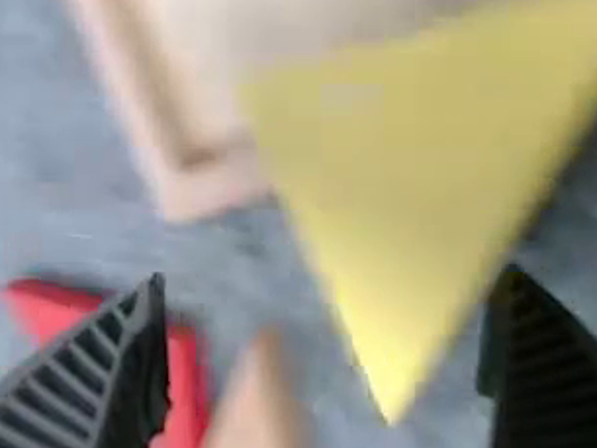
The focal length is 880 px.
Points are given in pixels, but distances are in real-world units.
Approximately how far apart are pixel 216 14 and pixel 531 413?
12.0 cm

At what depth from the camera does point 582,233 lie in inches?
5.91

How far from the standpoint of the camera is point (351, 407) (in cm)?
19.8

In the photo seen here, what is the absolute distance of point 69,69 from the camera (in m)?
0.23

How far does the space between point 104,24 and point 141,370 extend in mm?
117

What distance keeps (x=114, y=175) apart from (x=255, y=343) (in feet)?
0.19

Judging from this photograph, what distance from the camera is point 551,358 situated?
0.346 feet

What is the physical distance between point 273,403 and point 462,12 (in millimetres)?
104

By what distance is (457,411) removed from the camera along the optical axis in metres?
0.18

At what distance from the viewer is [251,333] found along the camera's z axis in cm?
21.3

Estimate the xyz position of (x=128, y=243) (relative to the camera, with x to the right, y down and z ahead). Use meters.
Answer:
(-0.045, 0.005, 0.234)

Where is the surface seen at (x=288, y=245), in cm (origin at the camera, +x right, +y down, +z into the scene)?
(-0.2, 0.5, 19.5)

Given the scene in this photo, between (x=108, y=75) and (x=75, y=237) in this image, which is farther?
(x=75, y=237)

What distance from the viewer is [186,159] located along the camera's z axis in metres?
0.20

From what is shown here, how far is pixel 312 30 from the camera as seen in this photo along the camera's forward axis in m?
0.17

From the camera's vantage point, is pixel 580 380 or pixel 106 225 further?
pixel 106 225

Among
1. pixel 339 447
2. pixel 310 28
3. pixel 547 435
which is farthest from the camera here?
pixel 339 447

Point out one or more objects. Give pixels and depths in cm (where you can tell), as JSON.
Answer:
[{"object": "small tan triangle", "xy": [259, 415], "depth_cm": 21.0}, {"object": "yellow triangle", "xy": [447, 169]}]
